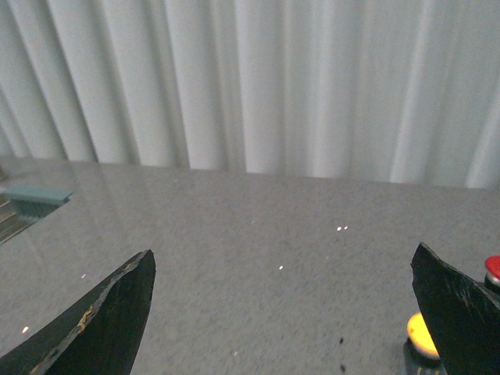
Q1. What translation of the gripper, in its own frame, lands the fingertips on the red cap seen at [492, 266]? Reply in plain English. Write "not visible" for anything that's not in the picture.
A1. About 23.5 centimetres to the right, 15.1 centimetres down and 15.3 centimetres forward.

